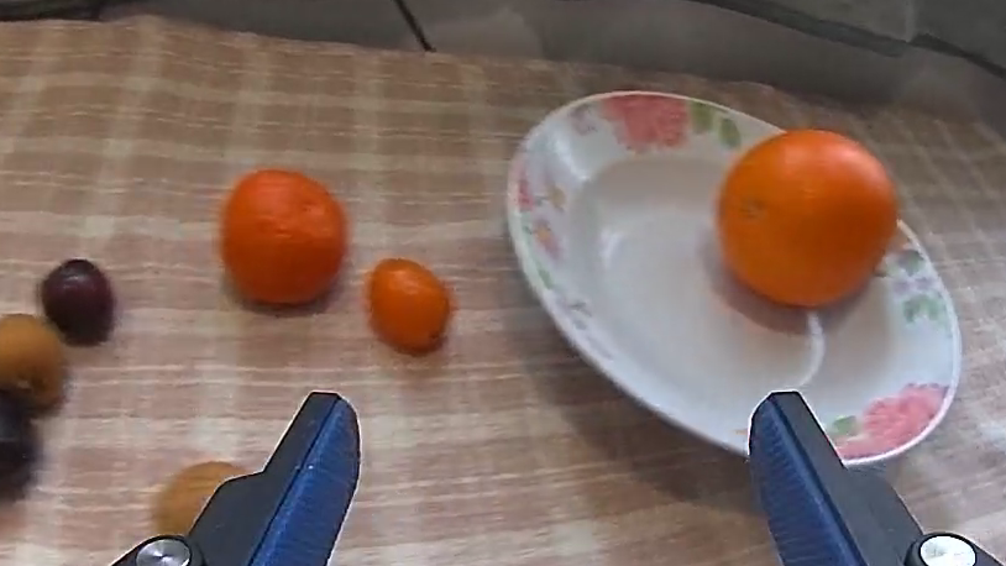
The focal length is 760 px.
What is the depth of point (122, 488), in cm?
16.5
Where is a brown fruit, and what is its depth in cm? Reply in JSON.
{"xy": [24, 360], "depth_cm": 16.1}
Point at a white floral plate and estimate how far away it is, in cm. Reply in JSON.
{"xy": [614, 187], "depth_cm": 29.4}
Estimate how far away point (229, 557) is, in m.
0.075
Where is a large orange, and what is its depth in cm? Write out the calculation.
Pixel: (806, 215)
Edge pixels: (765, 295), (844, 137)
Span in pixels = sqrt((844 - 765)^2 + (295 - 137)^2) = 177 px
True span ≈ 6.4 cm
Distance from the camera = focal length * true span / span in pixels = 760 * 6.4 / 177 = 27.5 cm
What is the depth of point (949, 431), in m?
0.265
